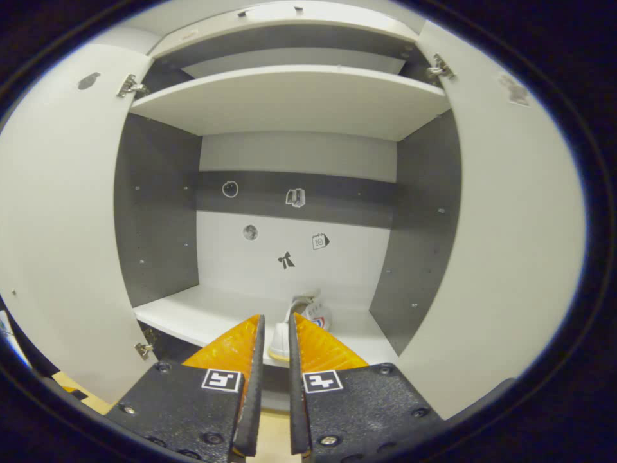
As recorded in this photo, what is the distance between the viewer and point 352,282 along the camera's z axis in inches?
19.03

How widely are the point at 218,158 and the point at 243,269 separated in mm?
331

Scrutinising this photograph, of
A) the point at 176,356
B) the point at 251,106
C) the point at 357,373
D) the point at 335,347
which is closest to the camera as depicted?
the point at 357,373

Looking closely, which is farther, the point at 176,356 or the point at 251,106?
the point at 176,356

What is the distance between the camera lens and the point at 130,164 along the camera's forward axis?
230 mm

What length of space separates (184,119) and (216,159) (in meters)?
0.164

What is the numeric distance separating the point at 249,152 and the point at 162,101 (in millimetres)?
260

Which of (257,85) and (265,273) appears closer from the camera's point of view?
(257,85)

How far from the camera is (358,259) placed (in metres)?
0.470

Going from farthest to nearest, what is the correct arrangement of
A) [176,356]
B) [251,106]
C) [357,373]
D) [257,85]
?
1. [176,356]
2. [251,106]
3. [257,85]
4. [357,373]

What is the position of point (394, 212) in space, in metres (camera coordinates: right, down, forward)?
(0.194, -0.048, 0.429)

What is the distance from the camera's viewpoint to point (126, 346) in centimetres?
20.2

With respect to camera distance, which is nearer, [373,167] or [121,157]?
[121,157]

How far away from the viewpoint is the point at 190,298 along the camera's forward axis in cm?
40.5

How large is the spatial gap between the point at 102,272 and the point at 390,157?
1.984ft

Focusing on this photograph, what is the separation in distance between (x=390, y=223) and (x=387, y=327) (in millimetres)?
253

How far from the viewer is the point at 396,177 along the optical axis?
417 millimetres

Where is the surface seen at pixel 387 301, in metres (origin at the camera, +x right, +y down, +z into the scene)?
(0.169, 0.162, 0.384)

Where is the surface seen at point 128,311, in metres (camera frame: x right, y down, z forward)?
(-0.314, 0.165, 0.235)

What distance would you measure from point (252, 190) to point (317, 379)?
0.453m

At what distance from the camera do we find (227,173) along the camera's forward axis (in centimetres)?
45.3

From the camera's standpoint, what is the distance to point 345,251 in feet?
1.537

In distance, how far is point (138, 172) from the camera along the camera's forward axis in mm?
253
